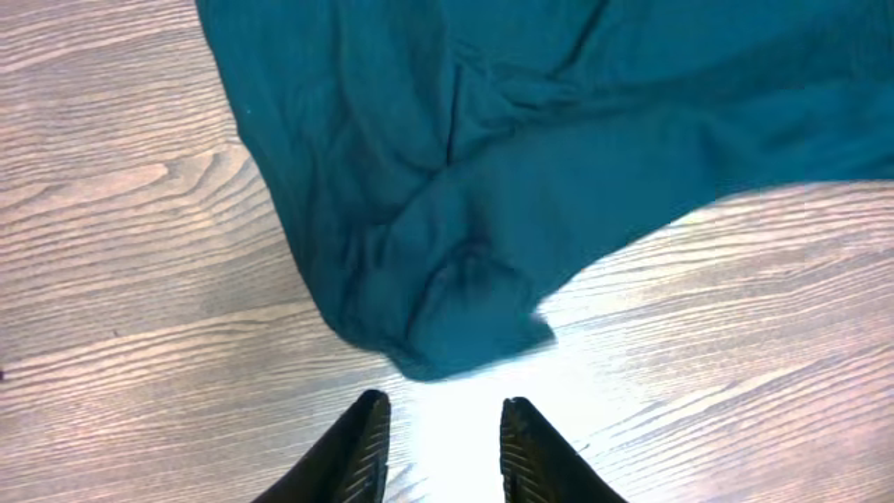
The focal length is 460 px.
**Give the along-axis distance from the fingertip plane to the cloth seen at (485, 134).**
28.7 cm

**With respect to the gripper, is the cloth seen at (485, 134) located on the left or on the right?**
Right

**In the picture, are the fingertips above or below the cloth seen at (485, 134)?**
Below

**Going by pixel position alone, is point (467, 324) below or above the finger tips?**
Above

